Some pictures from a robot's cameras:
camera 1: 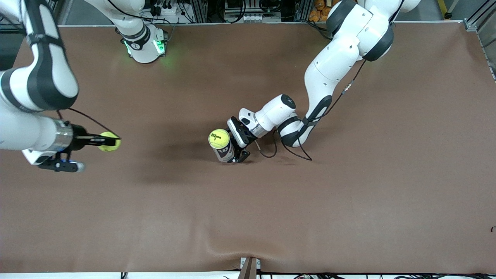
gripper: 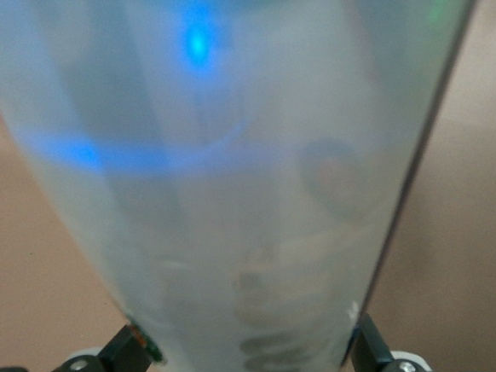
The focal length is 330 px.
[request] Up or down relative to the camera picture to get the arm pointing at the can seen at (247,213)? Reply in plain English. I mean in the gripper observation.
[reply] Up, in its own frame.
